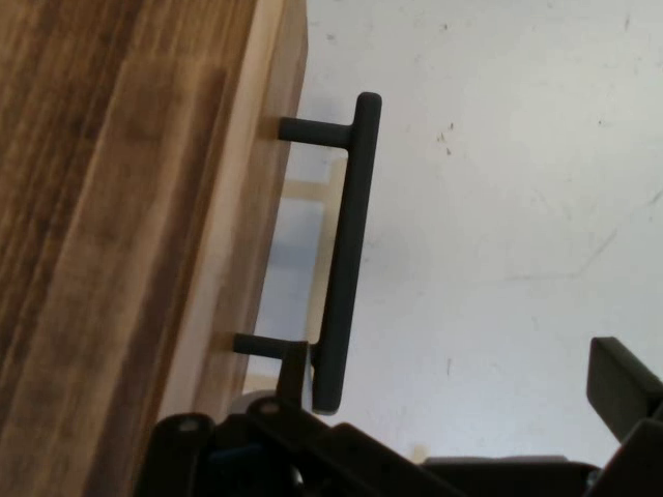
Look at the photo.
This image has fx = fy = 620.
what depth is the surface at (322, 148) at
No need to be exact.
Looks like 17 inches.
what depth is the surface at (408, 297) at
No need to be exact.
Looks like 15 inches.
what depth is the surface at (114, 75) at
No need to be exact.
Looks like 11 inches.
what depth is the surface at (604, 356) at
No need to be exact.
Looks like 6 inches.
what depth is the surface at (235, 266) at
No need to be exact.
Looks like 11 inches.
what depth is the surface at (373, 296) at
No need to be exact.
Looks like 15 inches.
